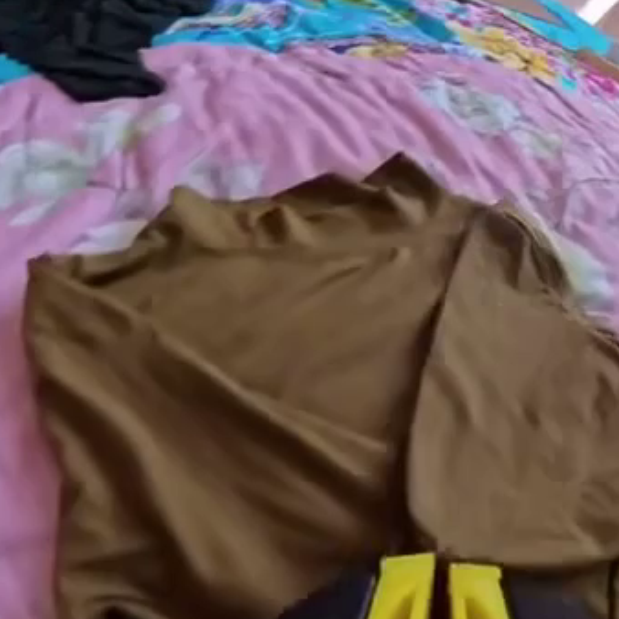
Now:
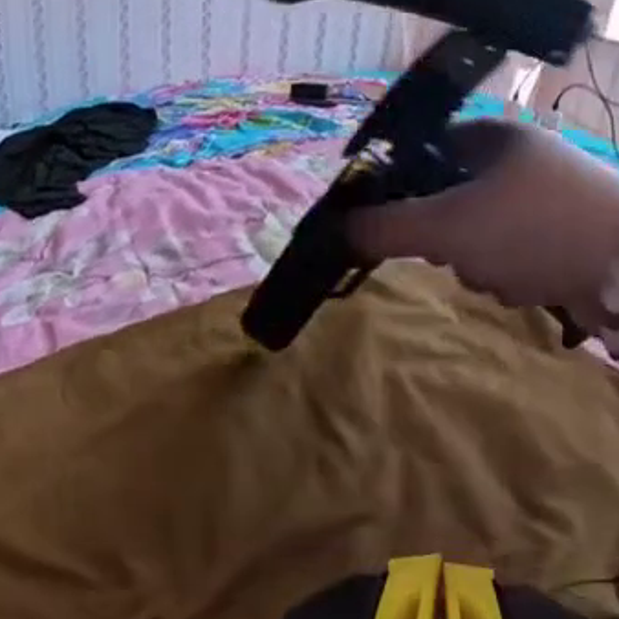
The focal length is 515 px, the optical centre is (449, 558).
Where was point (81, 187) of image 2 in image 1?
[149, 62]
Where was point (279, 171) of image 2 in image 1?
[424, 109]
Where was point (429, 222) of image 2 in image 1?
moved
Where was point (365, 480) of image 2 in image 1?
out of view
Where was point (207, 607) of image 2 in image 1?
out of view
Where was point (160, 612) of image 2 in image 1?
out of view
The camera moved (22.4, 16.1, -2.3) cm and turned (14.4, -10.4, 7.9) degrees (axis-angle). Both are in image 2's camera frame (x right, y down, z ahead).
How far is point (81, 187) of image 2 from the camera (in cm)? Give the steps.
In image 1: (149, 62)
Lens distortion: too large to triangulate
Depth by eye ≈ 49.2 cm
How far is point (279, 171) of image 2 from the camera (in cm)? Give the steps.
In image 1: (424, 109)
Lens distortion: too large to triangulate
Depth by eye ≈ 53.7 cm
